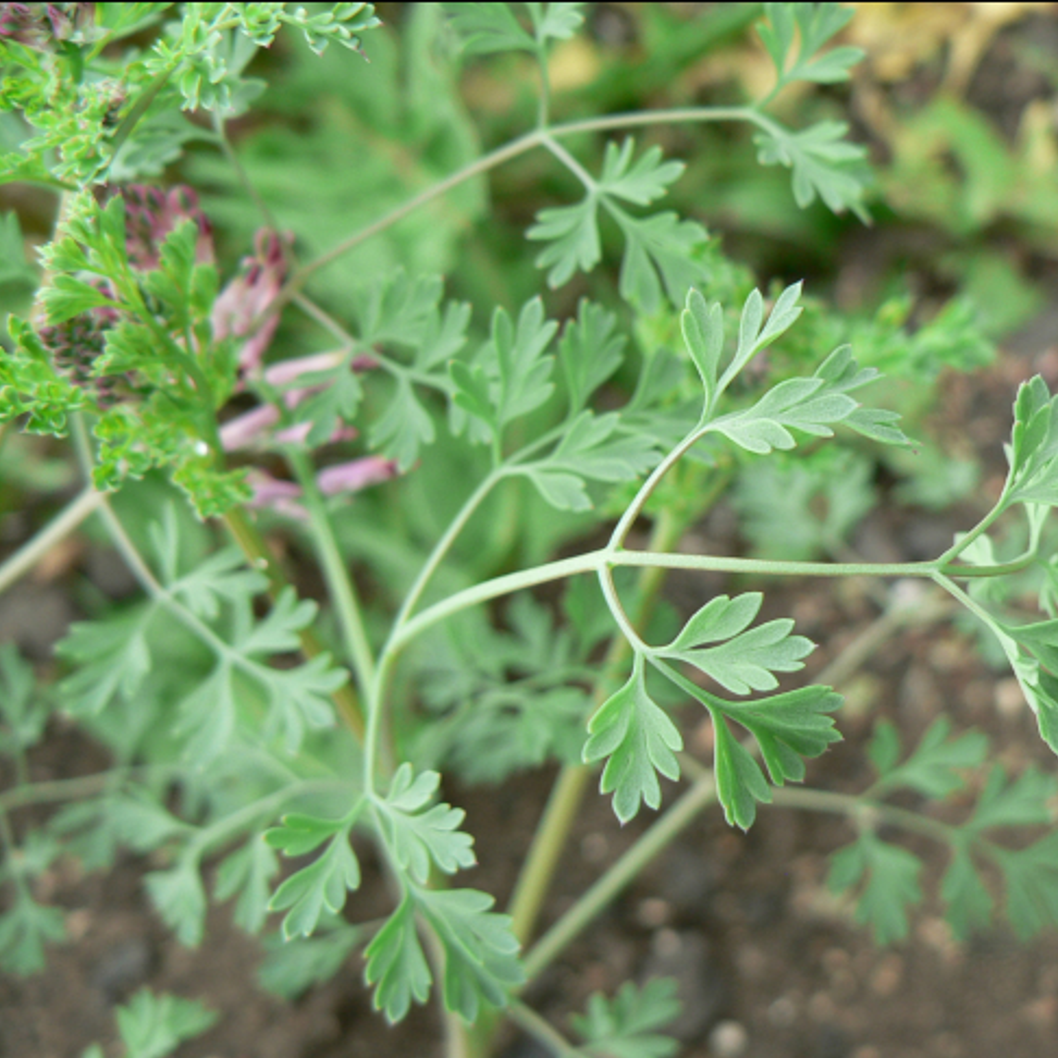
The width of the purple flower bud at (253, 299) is 5 millimetres.
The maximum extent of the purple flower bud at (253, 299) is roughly 11 millimetres.
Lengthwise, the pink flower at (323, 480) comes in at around 13 millimetres.
